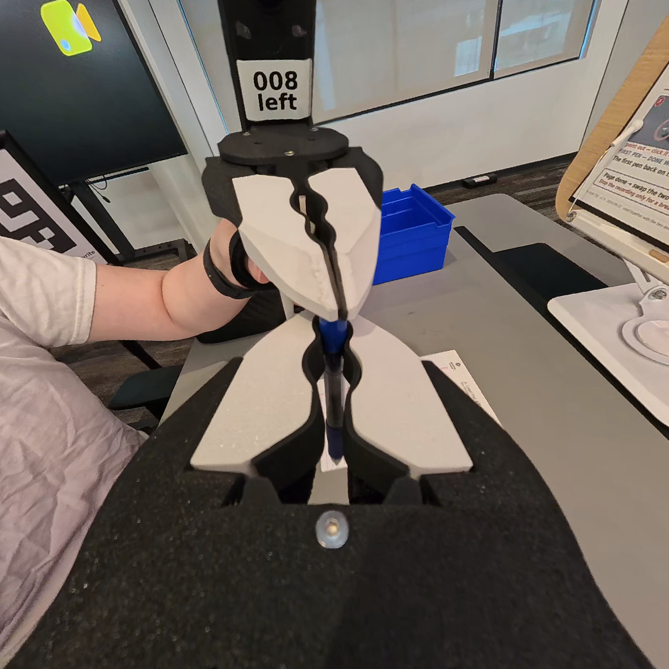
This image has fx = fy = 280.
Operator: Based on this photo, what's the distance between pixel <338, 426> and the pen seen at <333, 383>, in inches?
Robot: 1.3 in
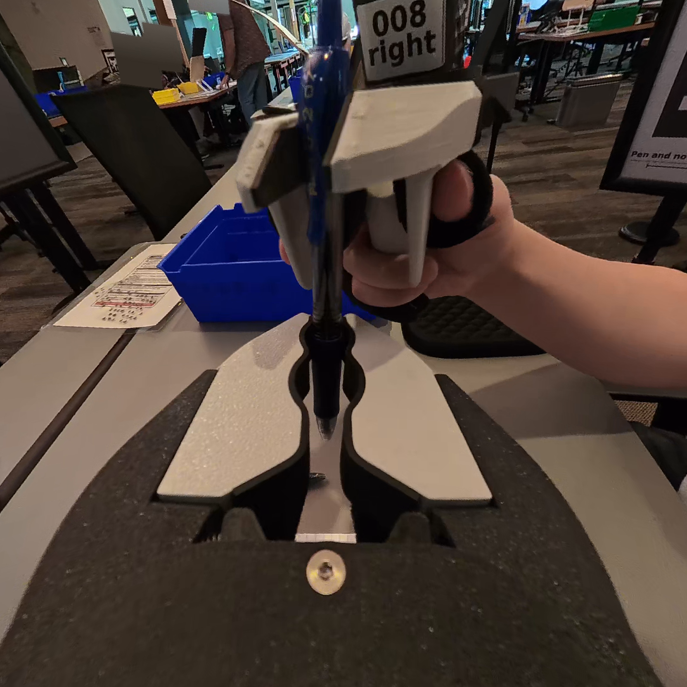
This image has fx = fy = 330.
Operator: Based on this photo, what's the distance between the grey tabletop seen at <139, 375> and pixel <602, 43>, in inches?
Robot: 191.8 in
